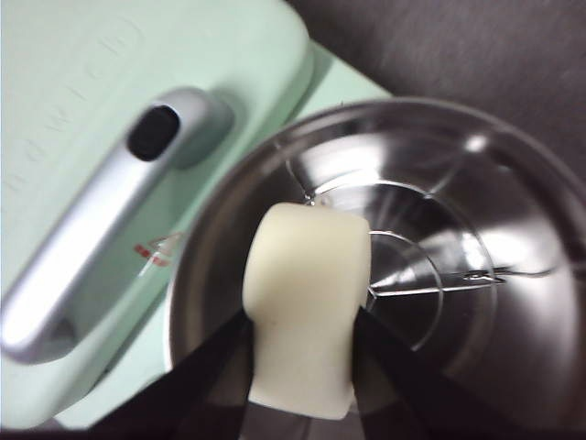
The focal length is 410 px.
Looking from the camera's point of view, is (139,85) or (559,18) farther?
(559,18)

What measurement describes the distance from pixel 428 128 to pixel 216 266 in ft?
0.31

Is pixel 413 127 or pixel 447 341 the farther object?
pixel 447 341

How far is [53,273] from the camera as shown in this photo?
0.17 meters

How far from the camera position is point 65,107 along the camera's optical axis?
201 millimetres

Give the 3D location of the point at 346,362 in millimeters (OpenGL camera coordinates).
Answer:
(13, -40, -116)

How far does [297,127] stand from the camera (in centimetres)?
14.7

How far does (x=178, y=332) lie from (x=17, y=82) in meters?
0.16

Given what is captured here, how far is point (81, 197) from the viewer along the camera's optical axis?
0.540ft

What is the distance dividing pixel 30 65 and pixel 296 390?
0.20 metres

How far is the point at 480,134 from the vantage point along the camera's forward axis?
150 mm

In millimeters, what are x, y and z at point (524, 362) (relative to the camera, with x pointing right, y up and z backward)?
(93, -60, -173)

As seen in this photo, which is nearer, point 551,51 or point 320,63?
point 320,63

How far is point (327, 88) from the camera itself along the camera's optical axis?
0.24 m

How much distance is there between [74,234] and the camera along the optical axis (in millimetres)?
164

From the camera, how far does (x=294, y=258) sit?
119 mm

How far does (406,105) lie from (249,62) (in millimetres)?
88

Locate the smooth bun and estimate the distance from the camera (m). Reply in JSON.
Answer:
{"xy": [304, 316], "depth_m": 0.115}
